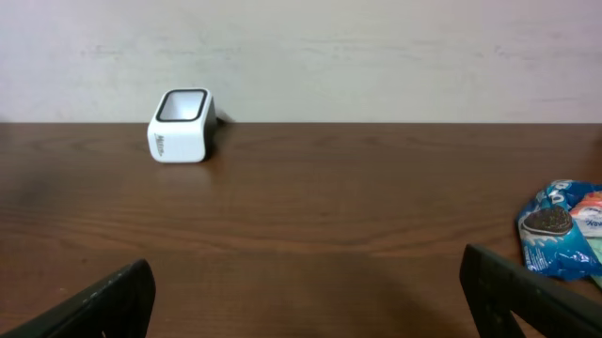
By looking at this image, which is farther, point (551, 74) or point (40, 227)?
point (551, 74)

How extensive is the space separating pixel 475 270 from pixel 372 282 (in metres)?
0.219

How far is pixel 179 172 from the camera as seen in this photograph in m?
0.469

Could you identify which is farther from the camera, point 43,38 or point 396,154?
point 43,38

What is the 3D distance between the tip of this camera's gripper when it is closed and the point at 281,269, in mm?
222

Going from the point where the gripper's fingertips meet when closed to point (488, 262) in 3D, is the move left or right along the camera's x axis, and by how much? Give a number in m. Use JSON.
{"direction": "right", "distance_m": 0.051}

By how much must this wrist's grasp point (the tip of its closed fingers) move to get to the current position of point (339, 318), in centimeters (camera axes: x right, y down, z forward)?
(3.5, 9.4, 16.4)

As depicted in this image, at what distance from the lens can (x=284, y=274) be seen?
300 millimetres

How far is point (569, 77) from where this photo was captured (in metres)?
0.546

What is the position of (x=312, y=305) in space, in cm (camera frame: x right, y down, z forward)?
(1.3, 12.3, 27.1)

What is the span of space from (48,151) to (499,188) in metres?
0.735

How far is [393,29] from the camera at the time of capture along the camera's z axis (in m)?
0.524

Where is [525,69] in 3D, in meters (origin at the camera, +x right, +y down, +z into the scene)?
(0.408, -0.178, 0.543)

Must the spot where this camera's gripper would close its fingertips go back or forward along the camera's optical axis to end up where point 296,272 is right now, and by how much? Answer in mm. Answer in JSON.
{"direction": "forward", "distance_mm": 207}

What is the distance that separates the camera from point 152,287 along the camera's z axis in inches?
3.79

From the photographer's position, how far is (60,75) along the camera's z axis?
605 mm

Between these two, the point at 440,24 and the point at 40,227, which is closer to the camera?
the point at 40,227

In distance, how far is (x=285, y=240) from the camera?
1.118ft

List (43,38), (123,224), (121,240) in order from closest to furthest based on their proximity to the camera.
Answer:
(121,240) < (123,224) < (43,38)

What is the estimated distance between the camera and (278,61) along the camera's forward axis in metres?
0.564

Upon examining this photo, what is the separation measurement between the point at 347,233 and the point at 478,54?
1.393 ft

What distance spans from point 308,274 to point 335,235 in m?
0.064

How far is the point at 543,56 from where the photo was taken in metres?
0.532

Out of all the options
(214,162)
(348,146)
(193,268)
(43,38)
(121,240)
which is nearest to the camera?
(193,268)

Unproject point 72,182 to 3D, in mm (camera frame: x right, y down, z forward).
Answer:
(-337, 22, 452)

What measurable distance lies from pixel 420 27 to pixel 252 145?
35.5cm

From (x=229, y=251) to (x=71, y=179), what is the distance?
30.5 centimetres
